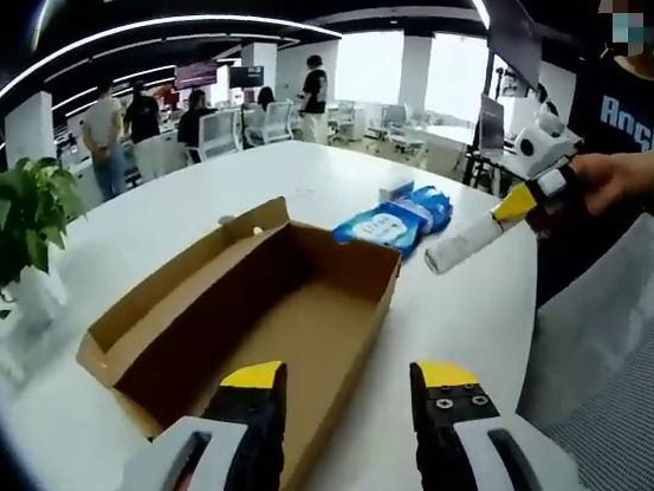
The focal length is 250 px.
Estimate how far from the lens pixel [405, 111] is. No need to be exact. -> The distance from the camera to pixel [405, 111] is 3.8 metres.
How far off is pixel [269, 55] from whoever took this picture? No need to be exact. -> The camera is separated from pixel [269, 55] by 4.9 metres.
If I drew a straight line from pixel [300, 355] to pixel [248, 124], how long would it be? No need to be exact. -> Taking depth into account, pixel [300, 355] and pixel [248, 124] are 3.6 metres apart.
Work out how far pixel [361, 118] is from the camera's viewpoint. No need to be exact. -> By my estimate, pixel [361, 118] is 4.5 metres from the camera.
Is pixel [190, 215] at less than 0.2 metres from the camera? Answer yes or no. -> No
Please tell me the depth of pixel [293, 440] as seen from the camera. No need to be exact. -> The depth of pixel [293, 440] is 0.2 metres.
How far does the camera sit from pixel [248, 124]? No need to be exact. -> The z-distance from the camera to pixel [248, 124] is 3.2 metres.
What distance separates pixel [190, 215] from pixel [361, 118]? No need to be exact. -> Taking depth into account, pixel [190, 215] and pixel [361, 118] are 4.7 metres apart.
